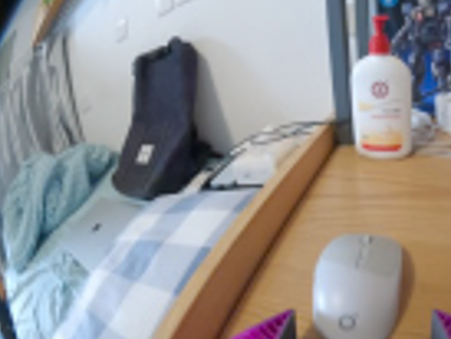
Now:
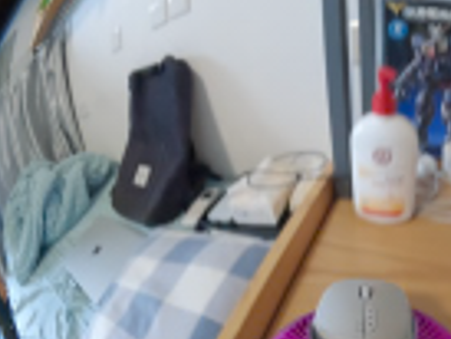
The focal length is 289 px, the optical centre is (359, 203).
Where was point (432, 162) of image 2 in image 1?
[426, 116]
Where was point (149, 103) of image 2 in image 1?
[154, 86]
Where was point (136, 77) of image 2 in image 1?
[141, 61]
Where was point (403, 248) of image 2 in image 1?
[403, 176]
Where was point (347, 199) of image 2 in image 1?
[348, 143]
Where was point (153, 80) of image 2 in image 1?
[158, 63]
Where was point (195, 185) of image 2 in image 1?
[198, 160]
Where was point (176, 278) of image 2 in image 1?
[178, 223]
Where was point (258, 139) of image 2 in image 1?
[259, 114]
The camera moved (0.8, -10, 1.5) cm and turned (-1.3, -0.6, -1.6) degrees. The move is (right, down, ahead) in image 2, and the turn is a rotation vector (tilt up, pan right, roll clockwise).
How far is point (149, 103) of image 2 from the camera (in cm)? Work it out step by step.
In image 1: (154, 86)
Lens distortion: too large to triangulate
Depth by eye: about 67.0 cm
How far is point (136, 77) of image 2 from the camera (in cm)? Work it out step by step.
In image 1: (141, 61)
Lens distortion: too large to triangulate
Depth by eye: about 62.9 cm
